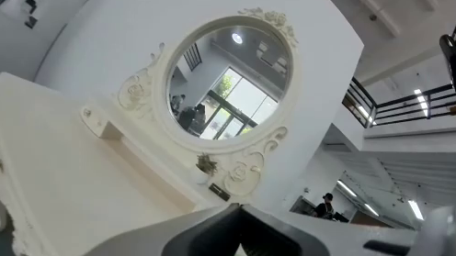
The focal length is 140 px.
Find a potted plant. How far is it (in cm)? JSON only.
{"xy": [205, 169], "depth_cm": 40.0}
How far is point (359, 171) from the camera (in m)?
3.237
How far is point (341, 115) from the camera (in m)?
2.318
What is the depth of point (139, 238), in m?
0.051
